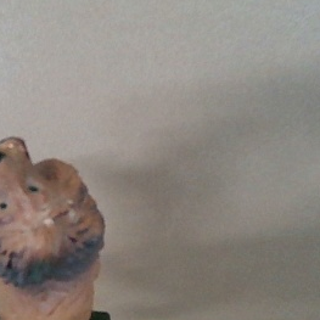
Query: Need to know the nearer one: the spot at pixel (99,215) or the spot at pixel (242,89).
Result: The spot at pixel (99,215), it seems.
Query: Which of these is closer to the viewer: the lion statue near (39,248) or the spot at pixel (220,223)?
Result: The lion statue near (39,248) is nearer the lens.
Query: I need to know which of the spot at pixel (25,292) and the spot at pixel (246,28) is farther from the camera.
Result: It's the spot at pixel (246,28).
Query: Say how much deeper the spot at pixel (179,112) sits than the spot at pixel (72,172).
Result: Estimated 100 mm.
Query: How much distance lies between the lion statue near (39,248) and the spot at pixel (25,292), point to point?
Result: Roughly 19 mm in a straight line.
